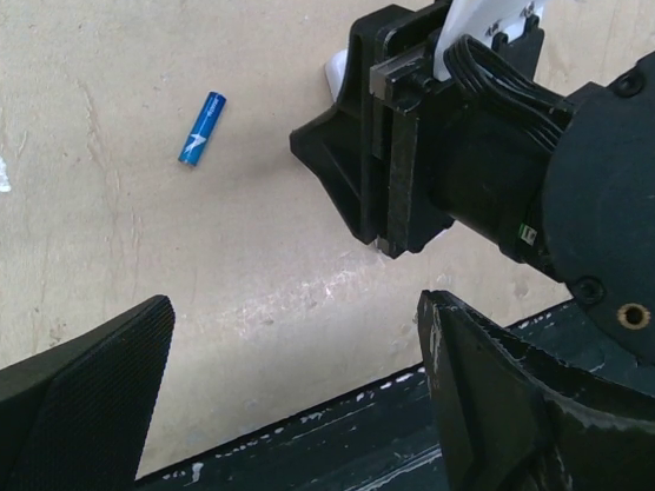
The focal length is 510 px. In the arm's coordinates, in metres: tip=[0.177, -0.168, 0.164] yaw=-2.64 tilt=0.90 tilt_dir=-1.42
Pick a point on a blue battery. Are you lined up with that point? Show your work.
Blue battery: at (216, 101)
Spot straight below the gripper: (205, 252)
Gap right in the picture ≈ 0.004 m
Gap up in the picture ≈ 0.084 m
Picture right, in the arm's axes = (cos(yaw), sin(yaw)) = (cos(-2.64), sin(-2.64)) = (-0.877, -0.481)
Picture up, in the arm's axes = (-sin(yaw), cos(yaw)) = (0.481, -0.877)
Move = gap right × picture right + gap up × picture up = 0.004 × (-0.877, -0.481) + 0.084 × (0.481, -0.877) = (0.037, -0.076) m
Target = tip + move = (0.177, -0.168) + (0.037, -0.076) = (0.214, -0.244) m
Distance to move = √(0.037² + (-0.076)²) = 0.085 m
Lined up (within 0.02 m)? 0.085 ≥ 0.02, so no
